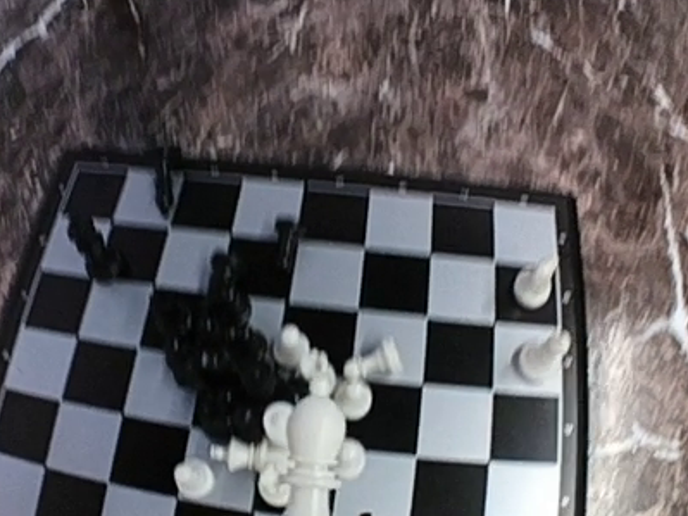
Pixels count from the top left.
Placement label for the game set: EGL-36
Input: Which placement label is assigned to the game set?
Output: The game set's placement label is EGL-36.
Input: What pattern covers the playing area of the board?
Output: Black and white checks
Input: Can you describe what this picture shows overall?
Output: A chessboard with a dark border lies on a brown, marble-look surface. Black and white chess pieces are heaped together toward the lower left of the board, with a few others scattered apart from the pile. The view is from above and somewhat blurry.
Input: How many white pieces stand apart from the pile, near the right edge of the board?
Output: Two
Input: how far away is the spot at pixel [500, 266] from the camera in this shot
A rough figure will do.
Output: About 0.28 m
